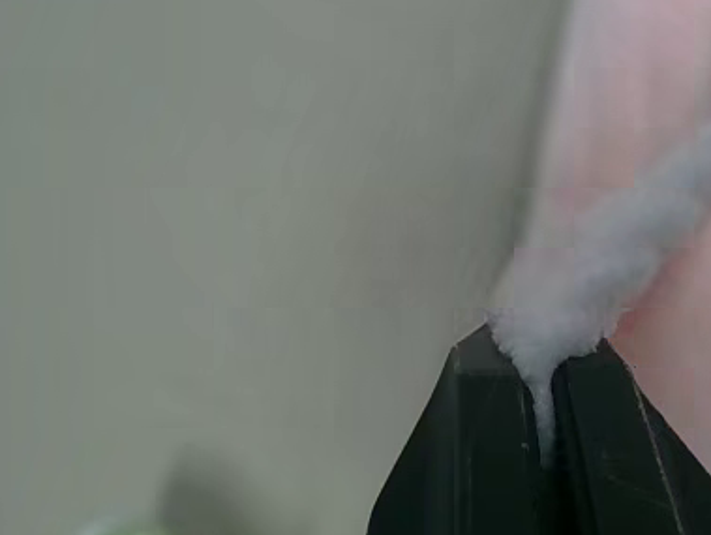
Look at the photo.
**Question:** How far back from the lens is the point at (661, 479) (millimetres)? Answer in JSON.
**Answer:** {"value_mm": 63}

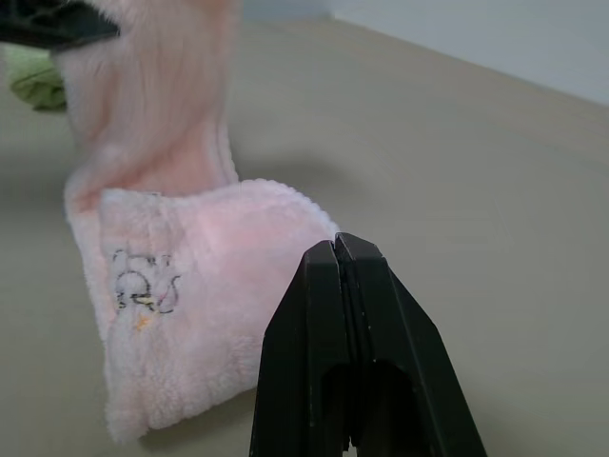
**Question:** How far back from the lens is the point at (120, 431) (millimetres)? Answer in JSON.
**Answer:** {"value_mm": 114}

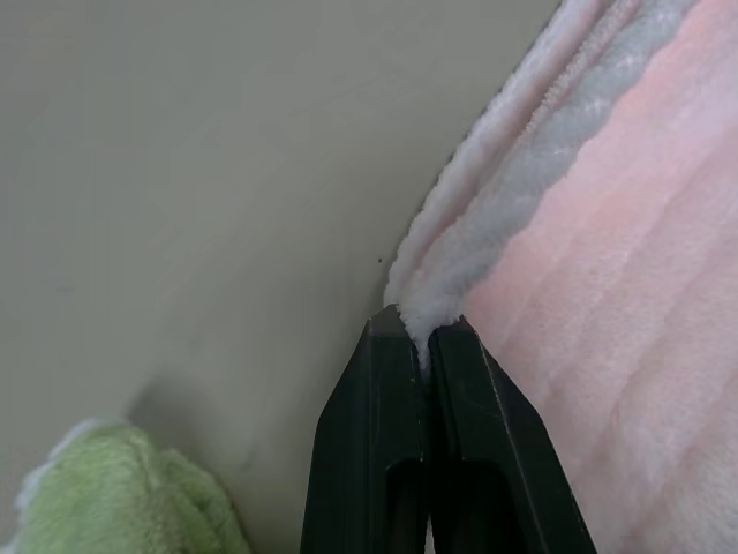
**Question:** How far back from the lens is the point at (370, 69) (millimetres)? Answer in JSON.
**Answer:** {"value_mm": 168}

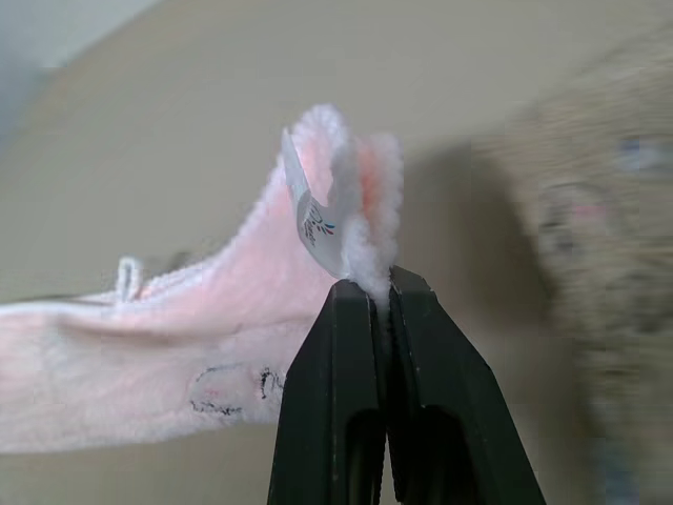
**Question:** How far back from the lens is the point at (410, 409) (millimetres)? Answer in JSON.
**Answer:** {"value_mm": 62}

